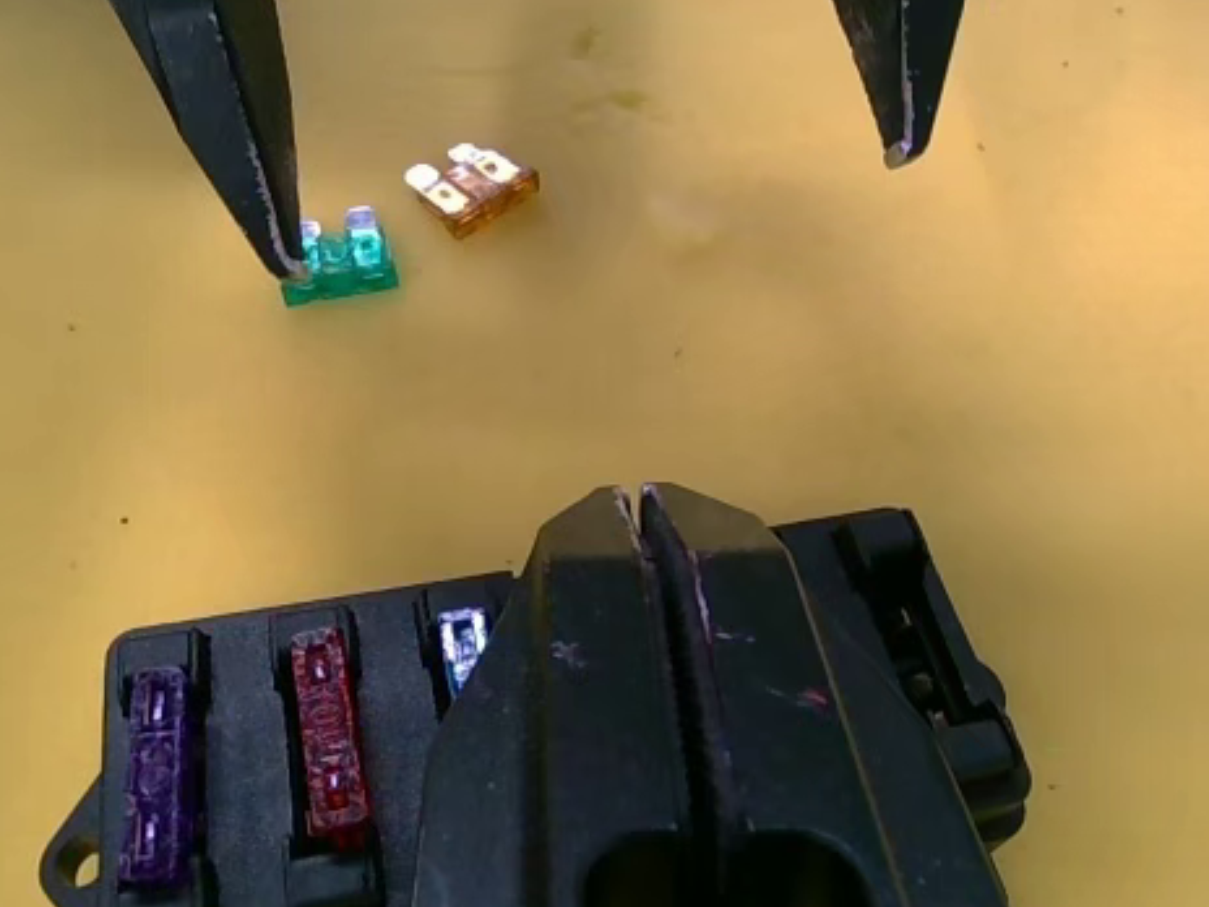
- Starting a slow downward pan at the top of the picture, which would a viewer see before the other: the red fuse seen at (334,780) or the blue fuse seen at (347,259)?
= the blue fuse
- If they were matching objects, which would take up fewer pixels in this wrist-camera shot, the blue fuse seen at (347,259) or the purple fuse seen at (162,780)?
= the blue fuse
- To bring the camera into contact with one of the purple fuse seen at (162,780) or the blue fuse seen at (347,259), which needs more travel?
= the blue fuse
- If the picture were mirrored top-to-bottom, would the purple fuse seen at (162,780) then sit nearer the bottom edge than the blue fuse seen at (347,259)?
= no
